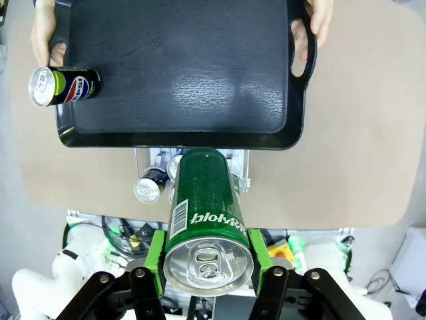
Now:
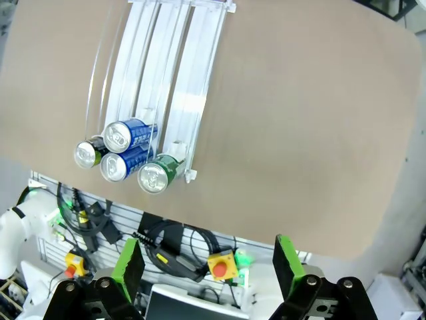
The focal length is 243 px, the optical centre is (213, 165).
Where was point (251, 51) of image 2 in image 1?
hidden
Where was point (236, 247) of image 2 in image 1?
[288, 235]
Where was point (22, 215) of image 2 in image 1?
[75, 256]
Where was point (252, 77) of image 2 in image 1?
hidden
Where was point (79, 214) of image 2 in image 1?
[130, 239]
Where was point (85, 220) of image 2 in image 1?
[138, 243]
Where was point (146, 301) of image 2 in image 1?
[210, 303]
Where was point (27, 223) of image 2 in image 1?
[81, 261]
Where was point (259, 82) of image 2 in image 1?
hidden
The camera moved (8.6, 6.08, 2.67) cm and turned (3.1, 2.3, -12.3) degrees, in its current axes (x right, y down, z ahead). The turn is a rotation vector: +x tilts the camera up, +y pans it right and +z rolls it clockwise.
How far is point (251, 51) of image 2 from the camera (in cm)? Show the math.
In image 1: hidden, so can't triangulate
Estimated depth ≈ 44.3 cm
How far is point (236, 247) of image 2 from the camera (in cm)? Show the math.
In image 1: (288, 235)
Lens distortion: too large to triangulate
Estimated depth ≈ 71.6 cm
